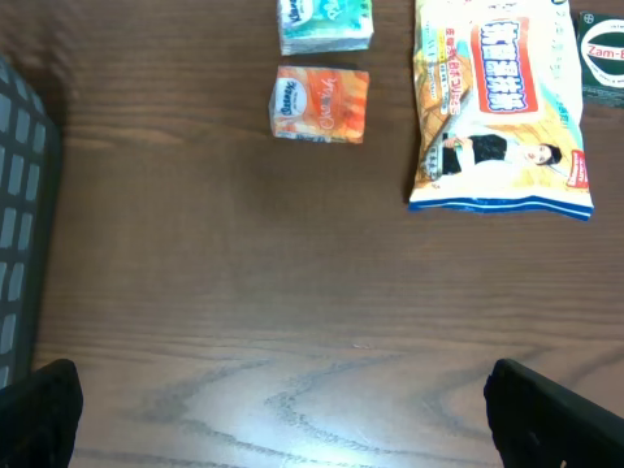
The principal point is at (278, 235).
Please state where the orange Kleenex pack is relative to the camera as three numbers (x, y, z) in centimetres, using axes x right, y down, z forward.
(3.2, -10.7, 32.6)
